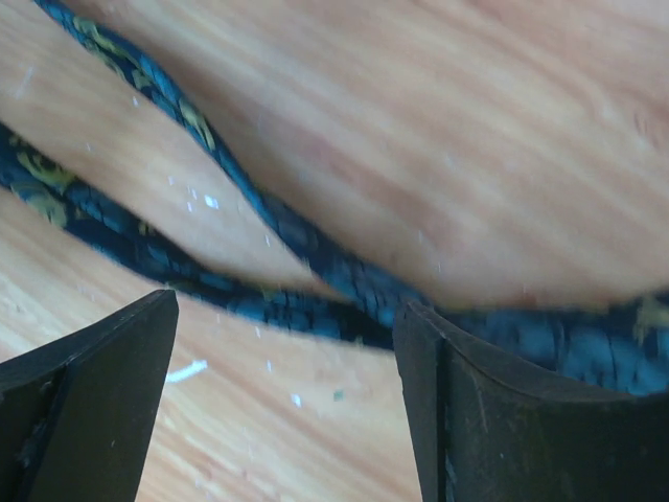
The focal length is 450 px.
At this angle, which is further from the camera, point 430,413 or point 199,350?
point 199,350

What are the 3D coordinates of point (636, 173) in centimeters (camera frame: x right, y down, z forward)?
(14.4, -3.7, 22.4)

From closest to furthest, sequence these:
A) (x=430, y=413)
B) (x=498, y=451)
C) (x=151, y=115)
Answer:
1. (x=498, y=451)
2. (x=430, y=413)
3. (x=151, y=115)

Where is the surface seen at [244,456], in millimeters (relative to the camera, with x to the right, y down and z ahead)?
(-57, 128, 275)

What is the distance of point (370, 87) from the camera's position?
0.228 metres

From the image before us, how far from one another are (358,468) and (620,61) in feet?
0.829

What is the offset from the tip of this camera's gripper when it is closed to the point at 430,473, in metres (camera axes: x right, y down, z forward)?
(0.040, 0.036, -0.040)

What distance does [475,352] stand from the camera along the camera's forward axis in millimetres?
94

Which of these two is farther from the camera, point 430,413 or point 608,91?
point 608,91

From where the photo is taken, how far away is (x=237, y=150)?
241 millimetres

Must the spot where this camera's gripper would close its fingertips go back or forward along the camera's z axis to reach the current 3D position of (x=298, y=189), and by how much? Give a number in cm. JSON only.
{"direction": "forward", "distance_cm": 9.3}

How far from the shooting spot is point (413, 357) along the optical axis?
0.124 metres

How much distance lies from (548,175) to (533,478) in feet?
0.639

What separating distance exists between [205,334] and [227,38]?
166 mm

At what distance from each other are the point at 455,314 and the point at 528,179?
7.8cm

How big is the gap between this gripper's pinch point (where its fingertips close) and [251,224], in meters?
0.108

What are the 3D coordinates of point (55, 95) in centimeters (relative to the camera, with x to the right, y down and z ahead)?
(-16.1, -9.0, 24.5)

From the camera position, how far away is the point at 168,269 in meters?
0.241

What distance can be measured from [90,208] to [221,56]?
0.111 metres

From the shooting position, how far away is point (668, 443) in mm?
44

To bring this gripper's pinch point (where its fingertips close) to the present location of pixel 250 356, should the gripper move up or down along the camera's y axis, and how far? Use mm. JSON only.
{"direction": "down", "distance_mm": 45}

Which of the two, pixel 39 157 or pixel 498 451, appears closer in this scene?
pixel 498 451

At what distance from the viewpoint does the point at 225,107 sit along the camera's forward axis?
0.237 meters

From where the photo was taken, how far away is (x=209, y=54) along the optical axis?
0.233 m

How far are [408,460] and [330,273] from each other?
0.403 feet

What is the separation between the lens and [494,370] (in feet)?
0.277

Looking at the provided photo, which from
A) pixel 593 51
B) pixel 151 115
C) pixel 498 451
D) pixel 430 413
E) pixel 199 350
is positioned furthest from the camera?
pixel 199 350
